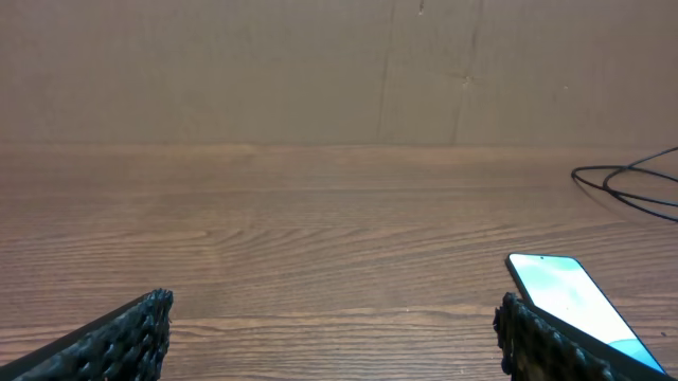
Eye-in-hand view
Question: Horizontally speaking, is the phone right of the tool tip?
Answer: yes

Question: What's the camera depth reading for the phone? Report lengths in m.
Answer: 0.331 meters

